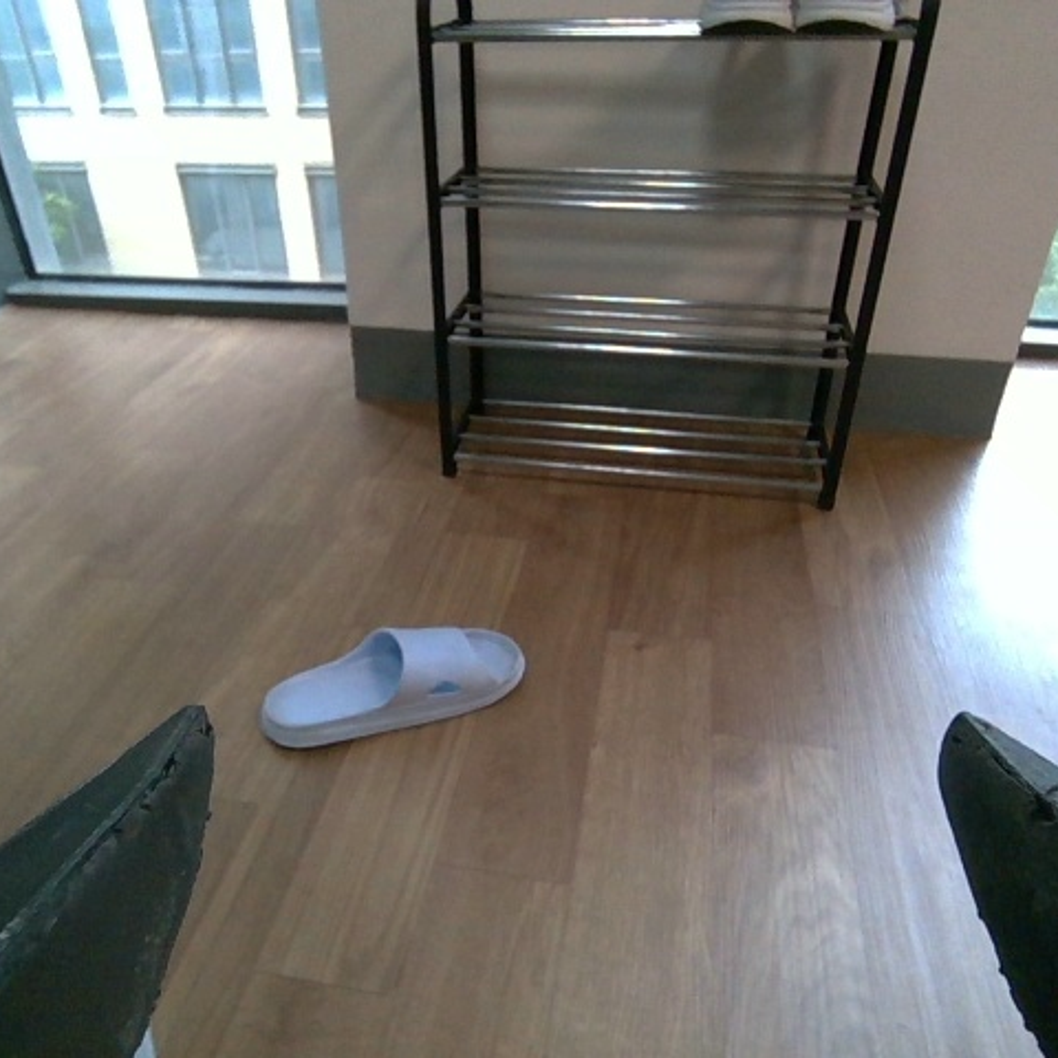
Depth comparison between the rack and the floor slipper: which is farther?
The rack.
